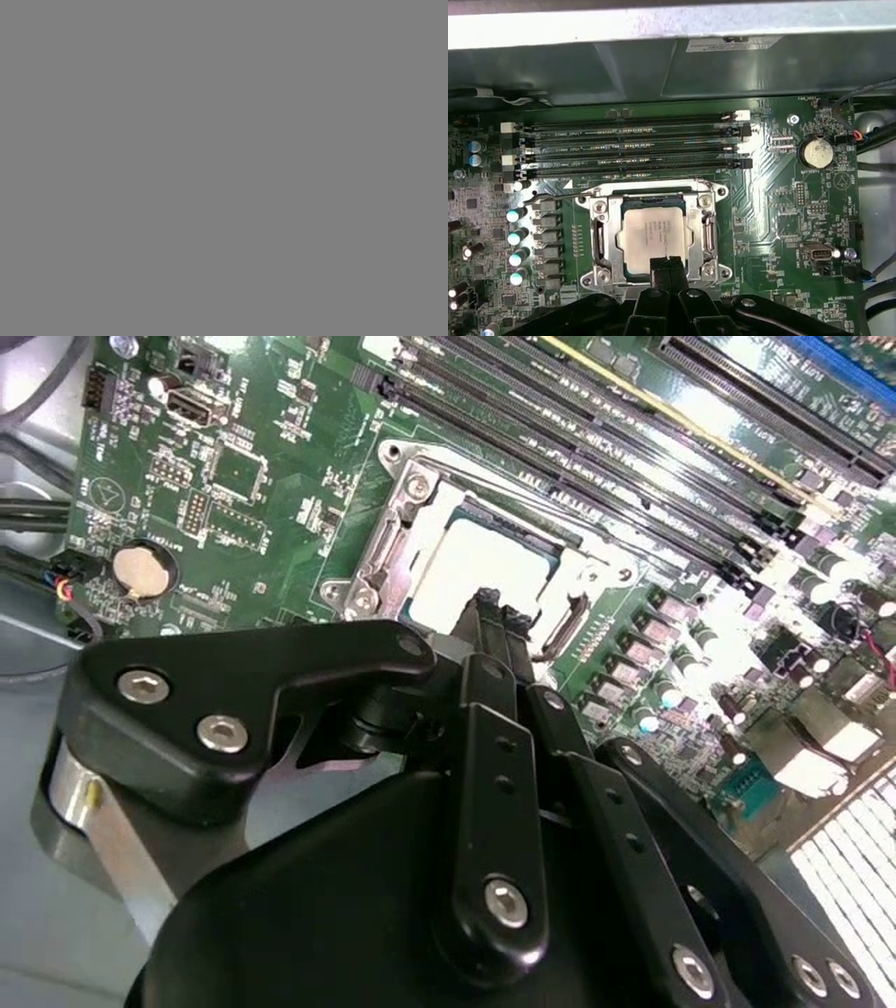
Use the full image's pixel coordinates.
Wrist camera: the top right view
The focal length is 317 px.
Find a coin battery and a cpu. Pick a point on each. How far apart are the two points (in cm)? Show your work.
Coin battery: pixel (816, 152), depth ≈ 21.0 cm
Cpu: pixel (655, 231), depth ≈ 20.5 cm
Offset in the image plane ≈ 11.9 cm
Depth offset = 21.0 − 20.5 = 0.5 cm
Distance = √(offset in the image plane² + depth offset²) = √(11.9² + 0.5²) = 11.9 cm
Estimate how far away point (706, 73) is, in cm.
14.8
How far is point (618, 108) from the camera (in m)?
0.21
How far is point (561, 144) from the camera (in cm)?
21.1
